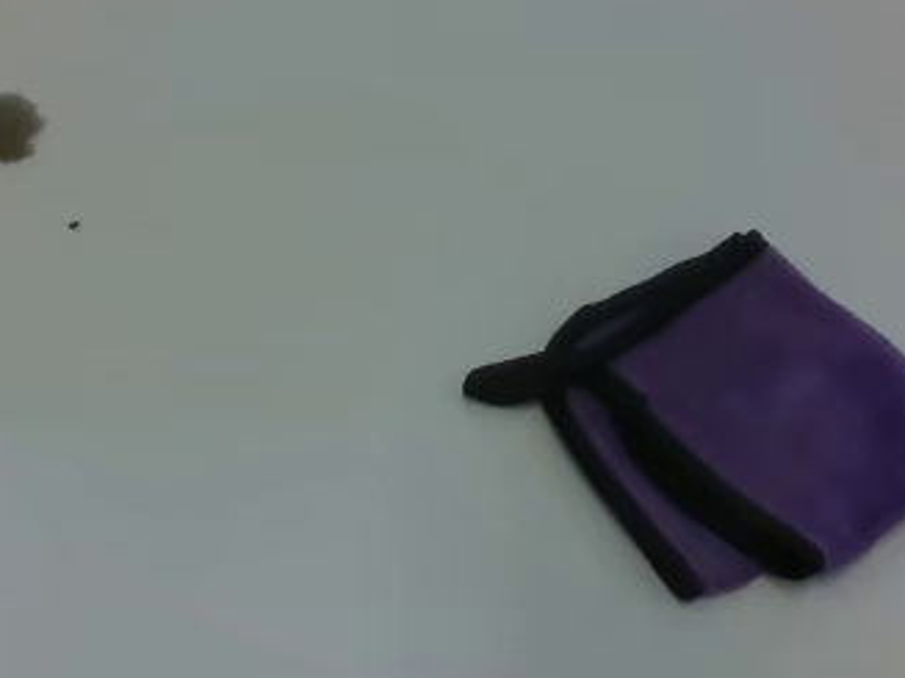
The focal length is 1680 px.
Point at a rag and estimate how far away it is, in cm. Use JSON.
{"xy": [765, 405], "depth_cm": 55.0}
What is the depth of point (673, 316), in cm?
56.7
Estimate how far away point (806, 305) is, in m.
0.574
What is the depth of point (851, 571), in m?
0.528
